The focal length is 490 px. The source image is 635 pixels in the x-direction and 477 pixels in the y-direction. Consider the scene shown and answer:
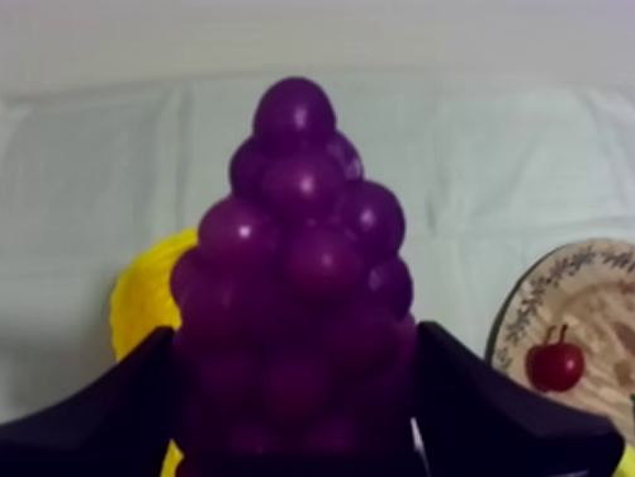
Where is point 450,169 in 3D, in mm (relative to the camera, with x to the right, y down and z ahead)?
(149, -77, 532)

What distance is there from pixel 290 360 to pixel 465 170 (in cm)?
47.3

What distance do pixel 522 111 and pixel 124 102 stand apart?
49.5cm

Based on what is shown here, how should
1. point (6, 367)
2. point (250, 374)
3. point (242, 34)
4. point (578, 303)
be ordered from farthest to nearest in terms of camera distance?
point (242, 34), point (578, 303), point (6, 367), point (250, 374)

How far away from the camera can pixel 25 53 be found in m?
0.478

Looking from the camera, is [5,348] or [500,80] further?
[500,80]

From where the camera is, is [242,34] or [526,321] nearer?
[526,321]

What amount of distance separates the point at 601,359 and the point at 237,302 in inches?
19.35

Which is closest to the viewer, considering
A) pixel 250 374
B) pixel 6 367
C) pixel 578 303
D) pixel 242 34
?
pixel 250 374

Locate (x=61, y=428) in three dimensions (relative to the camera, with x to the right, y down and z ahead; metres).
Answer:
(-0.043, 0.032, 0.071)

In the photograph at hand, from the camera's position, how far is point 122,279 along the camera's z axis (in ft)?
1.135

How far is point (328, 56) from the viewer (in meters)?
0.558

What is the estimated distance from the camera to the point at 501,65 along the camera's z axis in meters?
0.579

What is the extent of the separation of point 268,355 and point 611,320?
50.4 centimetres

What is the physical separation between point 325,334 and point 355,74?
0.522 m

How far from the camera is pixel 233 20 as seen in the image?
49.5 centimetres

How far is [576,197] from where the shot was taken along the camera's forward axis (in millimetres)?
529

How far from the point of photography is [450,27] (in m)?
0.525

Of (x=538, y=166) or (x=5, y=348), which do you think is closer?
(x=5, y=348)

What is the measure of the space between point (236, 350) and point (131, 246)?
1.343ft

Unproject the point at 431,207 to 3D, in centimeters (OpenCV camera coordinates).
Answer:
(12.1, -3.3, 51.3)

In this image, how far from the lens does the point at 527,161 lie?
21.37 inches

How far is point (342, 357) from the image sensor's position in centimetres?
10.5
